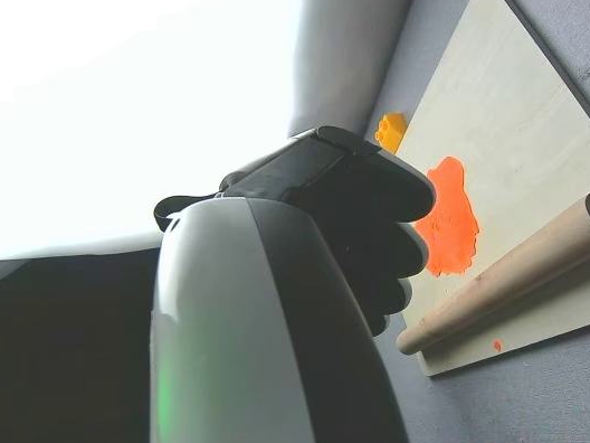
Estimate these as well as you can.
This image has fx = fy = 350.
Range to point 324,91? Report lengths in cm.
41.6 cm.
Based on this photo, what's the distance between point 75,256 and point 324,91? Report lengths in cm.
47.8 cm.
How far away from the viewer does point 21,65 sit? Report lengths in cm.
33.9 cm.
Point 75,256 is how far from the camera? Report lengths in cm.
58.7 cm.
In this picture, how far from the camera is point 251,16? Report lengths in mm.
342 mm.
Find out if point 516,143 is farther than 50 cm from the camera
No.
